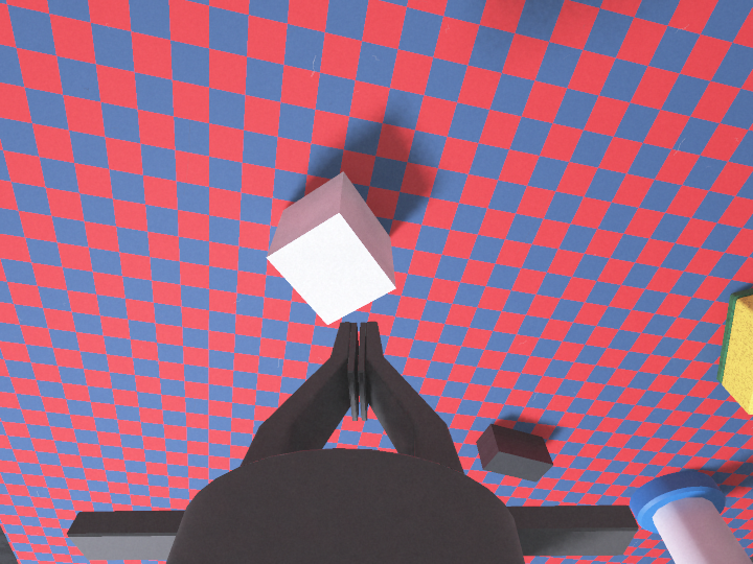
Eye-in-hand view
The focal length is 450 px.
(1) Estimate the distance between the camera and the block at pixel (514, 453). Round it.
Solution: About 16 in.
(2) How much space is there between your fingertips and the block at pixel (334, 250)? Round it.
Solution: About 3 in.
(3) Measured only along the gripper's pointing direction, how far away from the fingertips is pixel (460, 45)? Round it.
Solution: About 6 in.
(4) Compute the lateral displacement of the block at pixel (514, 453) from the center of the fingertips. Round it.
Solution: Right 5 in.
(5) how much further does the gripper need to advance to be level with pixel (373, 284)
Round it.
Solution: About 3 in.
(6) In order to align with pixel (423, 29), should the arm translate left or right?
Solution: Right.
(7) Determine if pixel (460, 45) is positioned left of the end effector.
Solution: No.
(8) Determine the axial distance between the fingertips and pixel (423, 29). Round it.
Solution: About 6 in.
